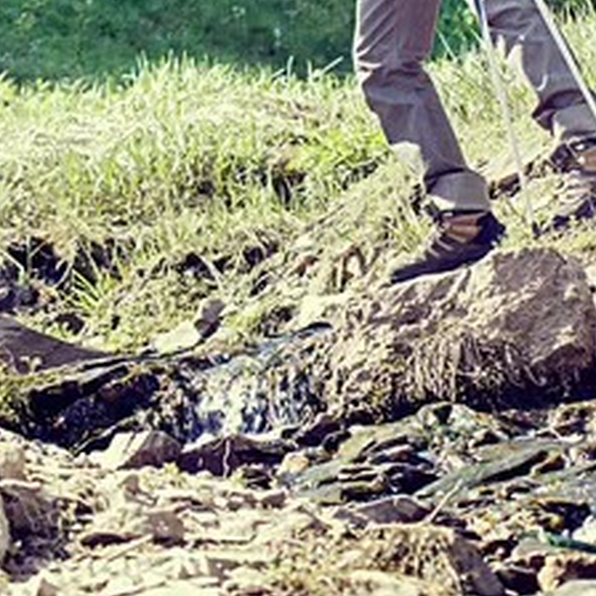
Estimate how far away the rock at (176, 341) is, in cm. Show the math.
Endpoints: (155, 353), (200, 331)
Real size ≈ 17.0 cm
Size in pixels = √((200 − 155)² + (353 − 331)²) = 50 px
Focal length ≈ 2100 px
Depth = focal length × real size ÷ size in pixels = 2100 × 17.0 ÷ 50 = 714.0 cm
